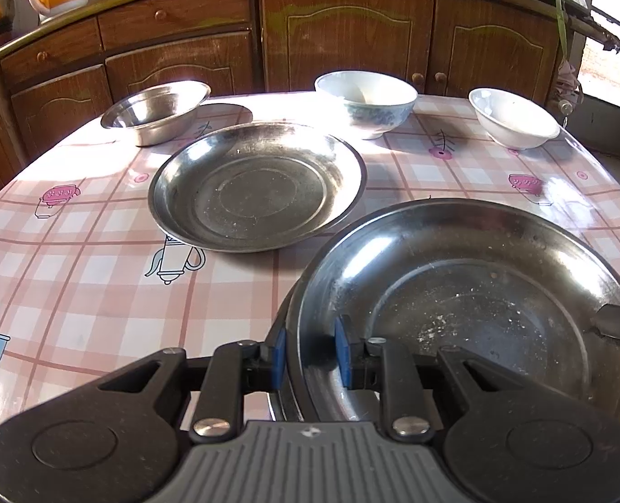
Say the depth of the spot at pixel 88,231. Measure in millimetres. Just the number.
304
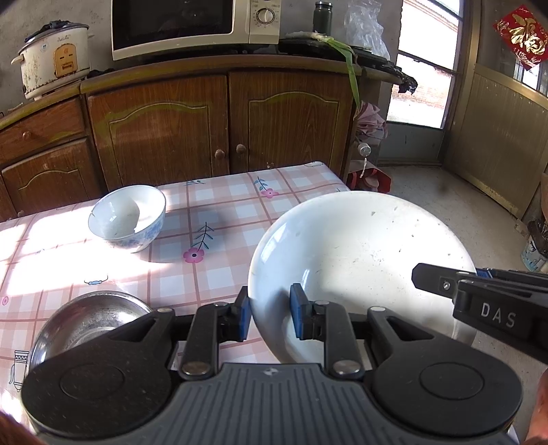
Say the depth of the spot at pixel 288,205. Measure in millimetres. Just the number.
462
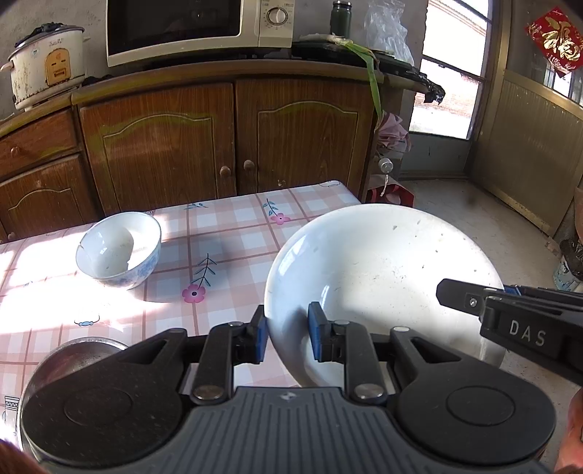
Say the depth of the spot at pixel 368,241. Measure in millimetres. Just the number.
194
